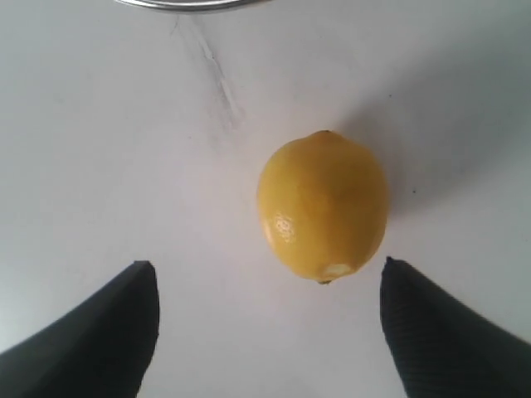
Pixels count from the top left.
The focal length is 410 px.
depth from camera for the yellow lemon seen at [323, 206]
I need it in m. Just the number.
0.154
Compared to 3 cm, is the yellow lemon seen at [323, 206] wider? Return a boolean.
true
